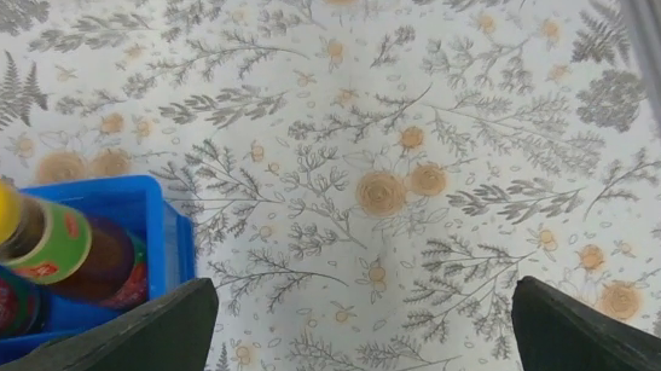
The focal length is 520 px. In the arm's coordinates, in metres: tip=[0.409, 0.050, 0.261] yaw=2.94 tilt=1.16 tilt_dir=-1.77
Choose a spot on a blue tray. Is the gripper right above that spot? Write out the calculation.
Blue tray: pixel (119, 198)
Going straight down, the gripper lands at: (362, 344)
Offset right in the picture ~ -0.159 m
Offset up in the picture ~ 0.087 m
Picture right, in the arm's axes = (cos(yaw), sin(yaw)) = (cos(2.94), sin(2.94)) = (-0.980, 0.200)
Picture up, in the arm's axes = (-sin(yaw), cos(yaw)) = (-0.200, -0.980)
Move = offset right * picture right + offset up * picture up = -0.159 * (-0.980, 0.200) + 0.087 * (-0.200, -0.980) = (0.138, -0.117) m
Goal = tip + move = (0.409, 0.050) + (0.138, -0.117) = (0.547, -0.067) m
Length of the move = sqrt(0.138**2 + (-0.117)**2) = 0.181 m
Lined up (within 0.02 m)? 0.181 >= 0.02, so no
